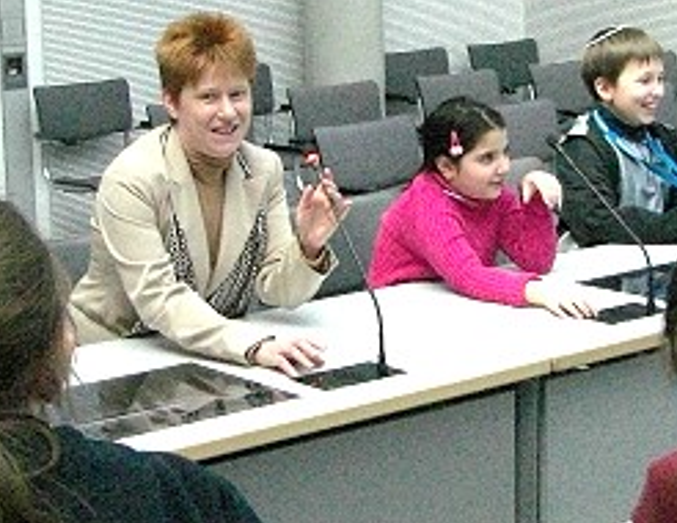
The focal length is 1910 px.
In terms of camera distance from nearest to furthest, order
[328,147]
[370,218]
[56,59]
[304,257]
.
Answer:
[304,257], [370,218], [328,147], [56,59]

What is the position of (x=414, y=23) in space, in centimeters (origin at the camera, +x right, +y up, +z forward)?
(36, 114, 913)

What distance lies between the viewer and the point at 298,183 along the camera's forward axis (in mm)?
5370

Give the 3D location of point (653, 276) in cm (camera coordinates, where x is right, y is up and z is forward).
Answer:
(69, -3, 414)

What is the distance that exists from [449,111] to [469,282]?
37cm

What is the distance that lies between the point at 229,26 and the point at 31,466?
2405 millimetres

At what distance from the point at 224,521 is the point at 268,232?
2.50 m

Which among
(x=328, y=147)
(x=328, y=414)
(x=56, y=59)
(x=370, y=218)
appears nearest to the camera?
(x=328, y=414)

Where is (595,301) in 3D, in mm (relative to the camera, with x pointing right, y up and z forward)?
(550, -85, 4058)

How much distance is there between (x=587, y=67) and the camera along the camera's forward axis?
4.84 meters

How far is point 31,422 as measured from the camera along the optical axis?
1.43m

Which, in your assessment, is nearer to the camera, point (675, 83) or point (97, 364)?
point (97, 364)

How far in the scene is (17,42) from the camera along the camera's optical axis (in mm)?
7674

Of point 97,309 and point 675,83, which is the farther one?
point 675,83

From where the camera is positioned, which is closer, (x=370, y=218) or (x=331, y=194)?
(x=331, y=194)

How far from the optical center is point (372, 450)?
11.3ft

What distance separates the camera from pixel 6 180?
25.3 ft

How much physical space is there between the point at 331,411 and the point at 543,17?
21.6 ft

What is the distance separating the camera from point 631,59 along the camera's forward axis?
4734 millimetres

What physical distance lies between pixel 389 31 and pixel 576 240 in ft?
14.4

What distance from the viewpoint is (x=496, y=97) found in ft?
26.1

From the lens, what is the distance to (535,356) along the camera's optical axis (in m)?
3.61

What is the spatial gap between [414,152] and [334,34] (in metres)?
1.92
